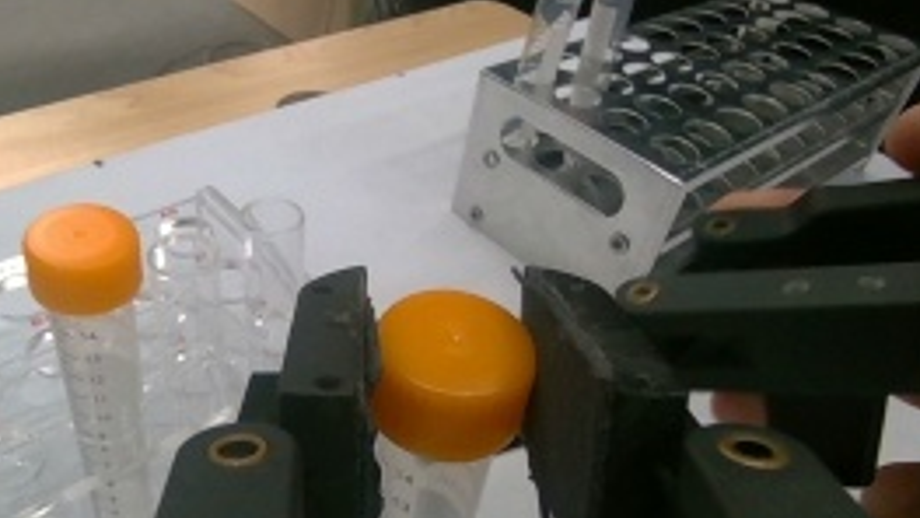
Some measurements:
* **depth of the orange cap @ (82, 243):** 13.8 cm
* **the orange cap @ (82, 243) width (real):** 1.9 cm
